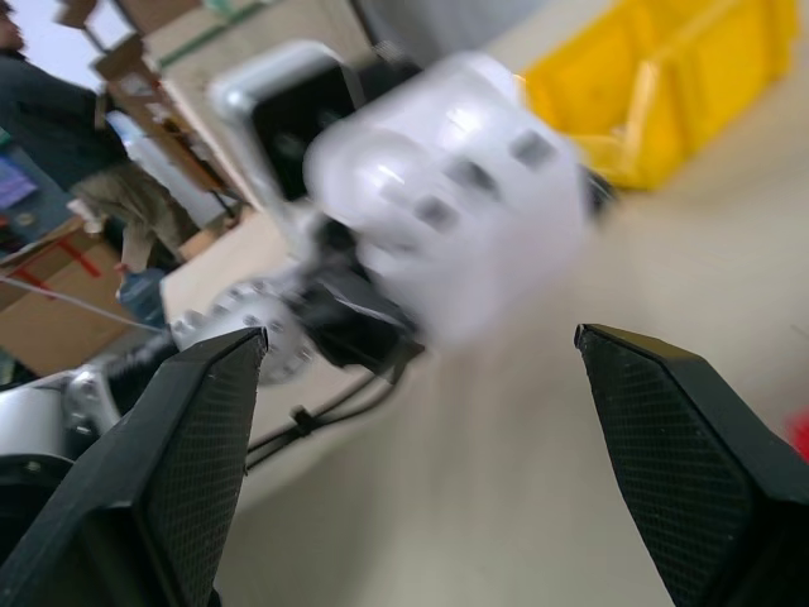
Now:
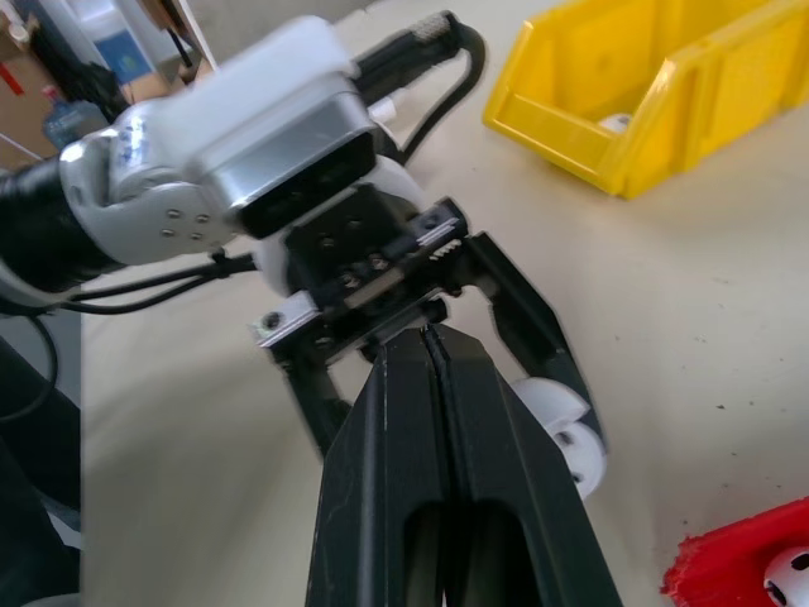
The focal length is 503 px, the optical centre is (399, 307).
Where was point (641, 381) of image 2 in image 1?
[709, 321]
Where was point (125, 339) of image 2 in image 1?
hidden
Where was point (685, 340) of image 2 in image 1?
[740, 279]
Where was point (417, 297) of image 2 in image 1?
hidden
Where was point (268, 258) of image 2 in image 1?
moved
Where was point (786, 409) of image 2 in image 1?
out of view
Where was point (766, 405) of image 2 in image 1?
out of view
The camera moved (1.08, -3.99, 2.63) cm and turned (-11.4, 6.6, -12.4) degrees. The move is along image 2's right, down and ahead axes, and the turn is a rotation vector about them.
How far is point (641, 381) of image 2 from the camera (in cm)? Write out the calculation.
Match in image 1: (709, 321)
Lens distortion: small
Corrected for the turn = (709, 321) rotated by (11.4, -6.6, 12.4) degrees = (636, 280)
Shift in y = 280 − 381 = -101 px
Pixels from centre = 280 − 307 = -27 px
Depth = (focal length × move down − pixels from centre × move ahead) / shift = (503 × (-3.99) − (-27) × 2.63) / (-101) = (-2006.97 − (-71.01)) / (-101) = -1935.96 / (-101) = 19.2 cm
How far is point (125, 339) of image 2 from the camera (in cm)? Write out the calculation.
Match in image 1: hidden, so can't triangulate
Estimated depth ≈ 31.0 cm
